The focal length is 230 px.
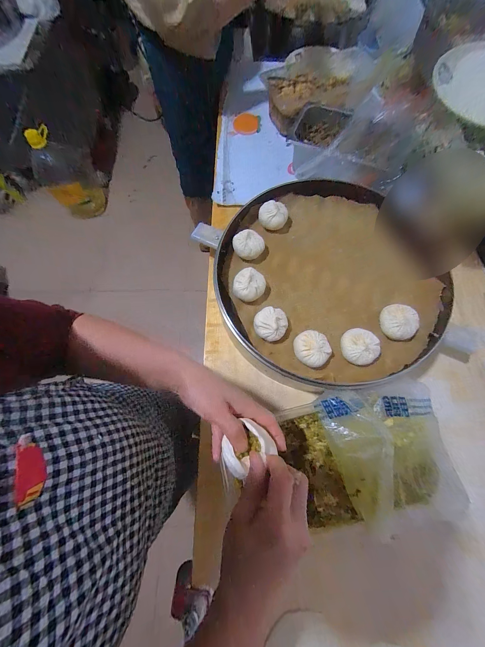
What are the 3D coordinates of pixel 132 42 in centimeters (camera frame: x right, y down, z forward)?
(-31.2, -79.8, 66.1)

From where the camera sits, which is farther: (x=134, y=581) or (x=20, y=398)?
(x=134, y=581)

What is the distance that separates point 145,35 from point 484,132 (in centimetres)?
85.8

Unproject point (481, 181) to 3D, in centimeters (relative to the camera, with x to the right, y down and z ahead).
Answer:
(47.9, -28.4, 46.7)

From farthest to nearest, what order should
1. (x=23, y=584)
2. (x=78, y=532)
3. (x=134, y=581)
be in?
(x=134, y=581)
(x=78, y=532)
(x=23, y=584)

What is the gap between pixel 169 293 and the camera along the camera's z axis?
4.629 ft

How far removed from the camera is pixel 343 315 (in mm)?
445

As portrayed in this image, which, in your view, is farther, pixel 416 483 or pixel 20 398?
pixel 416 483

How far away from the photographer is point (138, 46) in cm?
65.3

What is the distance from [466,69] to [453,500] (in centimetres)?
74.0

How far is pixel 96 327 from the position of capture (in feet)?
0.984

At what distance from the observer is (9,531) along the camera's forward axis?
145mm

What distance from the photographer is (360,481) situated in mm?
308

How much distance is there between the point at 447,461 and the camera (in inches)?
12.84

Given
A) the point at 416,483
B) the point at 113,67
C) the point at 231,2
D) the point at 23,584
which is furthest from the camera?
the point at 113,67

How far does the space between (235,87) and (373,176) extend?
60.6 cm

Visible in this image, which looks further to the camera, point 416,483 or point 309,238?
point 309,238

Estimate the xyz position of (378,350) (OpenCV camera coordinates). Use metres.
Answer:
(0.230, 0.046, 0.394)

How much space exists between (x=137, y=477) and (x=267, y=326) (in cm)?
26.9

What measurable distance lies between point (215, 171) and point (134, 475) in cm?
73.9

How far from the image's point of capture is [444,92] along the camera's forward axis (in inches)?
17.63

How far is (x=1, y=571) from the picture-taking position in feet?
0.439

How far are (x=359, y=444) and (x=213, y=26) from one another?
1012mm
